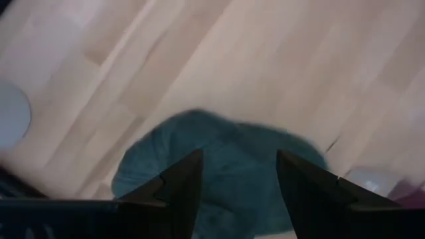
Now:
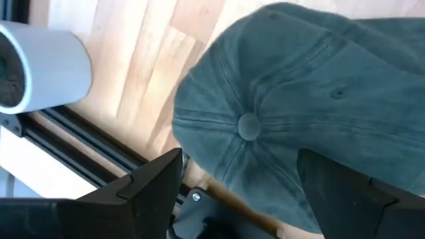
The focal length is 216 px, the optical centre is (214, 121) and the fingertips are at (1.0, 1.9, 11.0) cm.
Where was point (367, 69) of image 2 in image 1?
[239, 158]
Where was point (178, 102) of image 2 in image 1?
[123, 165]
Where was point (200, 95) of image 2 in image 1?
[141, 162]
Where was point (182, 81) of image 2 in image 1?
[128, 150]
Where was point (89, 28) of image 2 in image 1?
[39, 91]
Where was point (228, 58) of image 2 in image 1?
[163, 142]
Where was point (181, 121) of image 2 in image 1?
[123, 179]
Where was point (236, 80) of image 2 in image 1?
[166, 157]
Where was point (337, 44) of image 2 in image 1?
[224, 142]
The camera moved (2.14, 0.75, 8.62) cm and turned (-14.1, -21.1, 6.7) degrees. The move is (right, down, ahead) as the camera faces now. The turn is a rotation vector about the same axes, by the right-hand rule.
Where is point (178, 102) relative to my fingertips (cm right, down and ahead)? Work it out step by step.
Same point in image 1: (123, 165)
Lens distortion: small
Corrected for the turn = (123, 165) rotated by (14.1, 21.1, -6.7) degrees = (211, 114)
Parallax in x = 211 − 178 = 33 px
Pixels from centre = 211 − 214 = -3 px
Depth = (focal length × move right − pixels from centre × move ahead) ÷ parallax = (216 × 2.14 − (-3) × 8.62) ÷ 33 = (462.24 − (-25.86)) ÷ 33 = 488.1 ÷ 33 = 14.8 cm
Right of the camera = (x − centre x) × depth ÷ focal length = (178 − 214) × 14.8 ÷ 216 = -2.5 cm
Down from the camera = (y − centre y) × depth ÷ focal length = (102 − 121) × 14.8 ÷ 216 = -1.3 cm
From the fingertips = (right, down, depth) − fingertips = (-2.5, -1.3, 14.8) − (1.0, 1.9, 11.0) = (-3.5, -3.2, 3.8) cm
Would the fingertips close on that exact spot? no
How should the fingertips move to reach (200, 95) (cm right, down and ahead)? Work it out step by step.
Same point in image 1: (141, 162)
Lens distortion: small
Corrected for the turn = (141, 162) rotated by (14.1, 21.1, -6.7) degrees = (226, 110)
Parallax in x = 226 − 200 = 26 px
Pixels from centre = 226 − 214 = 12 px
Depth = (focal length × move right − pixels from centre × move ahead) ÷ parallax = (216 × 2.14 − 12 × 8.62) ÷ 26 = (462.24 − 103.44) ÷ 26 = 358.8 ÷ 26 = 13.8 cm
Right of the camera = (x − centre x) × depth ÷ focal length = (200 − 214) × 13.8 ÷ 216 = -0.9 cm
Down from the camera = (y − centre y) × depth ÷ focal length = (95 − 121) × 13.8 ÷ 216 = -1.7 cm
From the fingertips = (right, down, depth) − fingertips = (-0.9, -1.7, 13.8) − (1.0, 1.9, 11.0) = (-1.9, -3.6, 2.8) cm
Would the fingertips close on that exact spot? no
